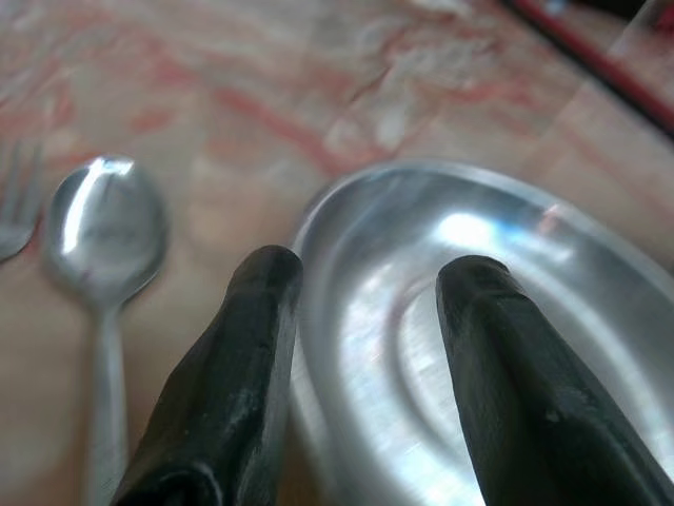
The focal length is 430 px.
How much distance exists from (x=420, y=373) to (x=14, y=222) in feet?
0.50

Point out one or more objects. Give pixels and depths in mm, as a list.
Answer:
- fork [16,206]: 154 mm
- spoon [101,226]: 155 mm

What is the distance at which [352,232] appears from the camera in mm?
190

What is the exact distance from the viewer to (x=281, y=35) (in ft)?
1.15

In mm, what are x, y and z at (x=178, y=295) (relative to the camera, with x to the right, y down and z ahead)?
(-57, 14, 149)

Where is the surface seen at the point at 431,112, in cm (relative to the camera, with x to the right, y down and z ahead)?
(6.8, -10.8, 32.7)

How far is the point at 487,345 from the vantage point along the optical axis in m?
0.07

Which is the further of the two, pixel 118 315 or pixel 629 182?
pixel 629 182

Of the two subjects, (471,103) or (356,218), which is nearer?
(356,218)

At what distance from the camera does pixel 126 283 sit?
143 millimetres

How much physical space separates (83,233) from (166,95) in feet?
0.39

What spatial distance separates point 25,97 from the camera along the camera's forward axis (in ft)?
0.67

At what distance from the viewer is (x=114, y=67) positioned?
9.56 inches

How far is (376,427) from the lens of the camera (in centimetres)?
13.9

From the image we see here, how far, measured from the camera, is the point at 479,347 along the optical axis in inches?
2.93

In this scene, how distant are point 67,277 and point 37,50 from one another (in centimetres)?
17.1

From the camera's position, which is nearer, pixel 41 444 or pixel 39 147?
pixel 41 444
